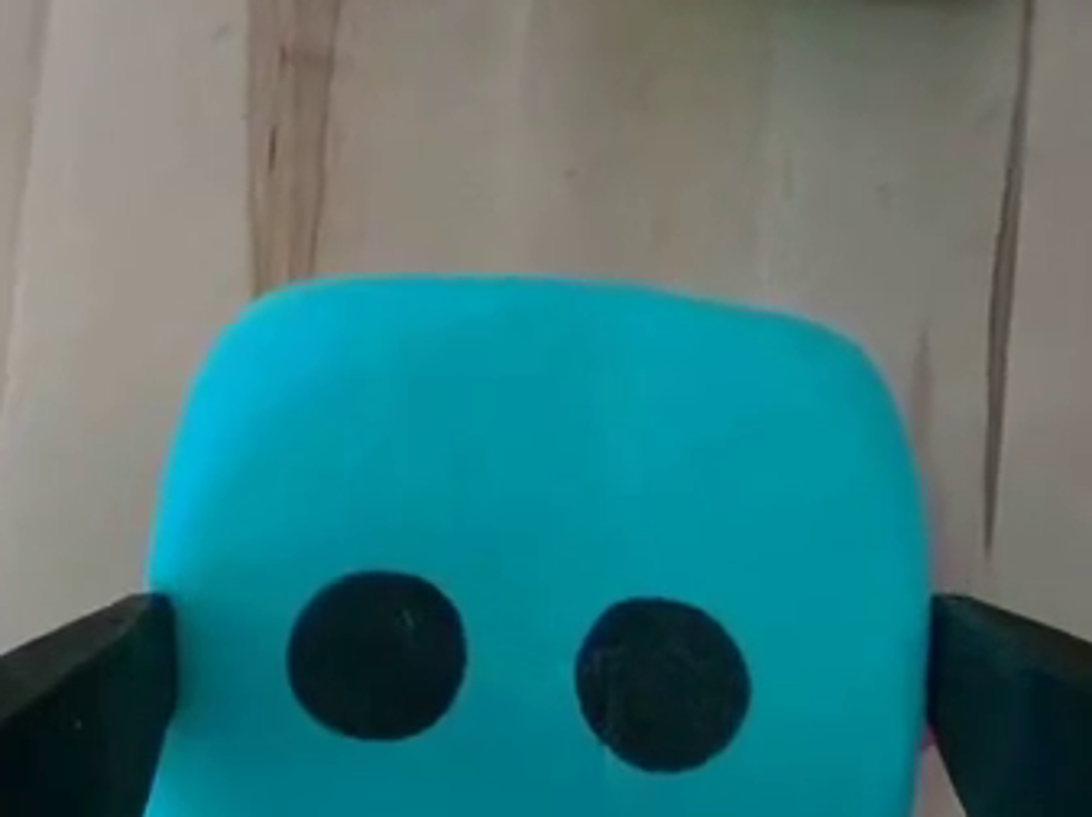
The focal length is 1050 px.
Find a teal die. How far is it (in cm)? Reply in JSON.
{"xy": [546, 549], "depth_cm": 10.6}
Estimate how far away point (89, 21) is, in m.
0.190
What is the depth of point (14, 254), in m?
0.189
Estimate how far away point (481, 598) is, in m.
0.106
